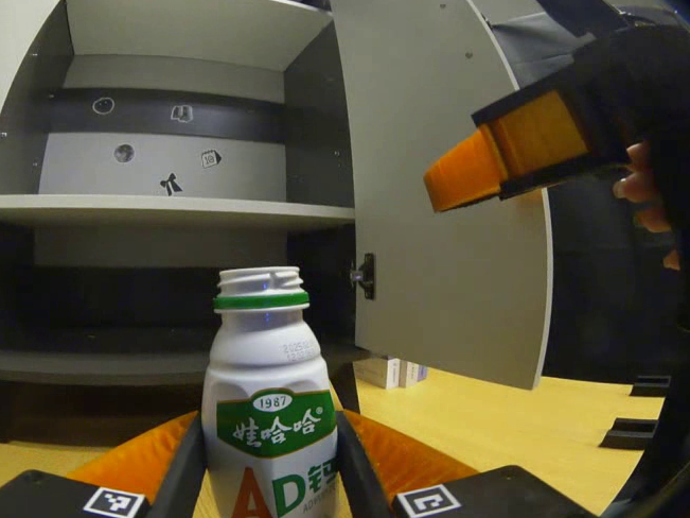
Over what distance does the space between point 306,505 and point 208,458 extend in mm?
47

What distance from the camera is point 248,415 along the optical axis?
0.102 metres

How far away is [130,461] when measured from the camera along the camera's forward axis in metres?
0.079

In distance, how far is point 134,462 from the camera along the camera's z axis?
79mm

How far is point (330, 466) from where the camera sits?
4.39 inches

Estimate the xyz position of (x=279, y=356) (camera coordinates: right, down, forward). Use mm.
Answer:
(-22, 38, 111)

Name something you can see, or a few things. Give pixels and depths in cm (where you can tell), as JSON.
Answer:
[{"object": "bottle", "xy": [271, 431], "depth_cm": 10.1}, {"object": "wooden table", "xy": [514, 420]}]

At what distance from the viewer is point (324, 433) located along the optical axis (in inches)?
4.38

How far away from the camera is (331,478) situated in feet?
0.365

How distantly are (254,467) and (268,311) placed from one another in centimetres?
6.7

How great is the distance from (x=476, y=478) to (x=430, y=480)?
0.65 inches

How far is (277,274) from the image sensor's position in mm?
121

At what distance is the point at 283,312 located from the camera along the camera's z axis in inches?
4.65

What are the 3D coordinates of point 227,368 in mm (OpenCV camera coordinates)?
(-40, 45, 110)
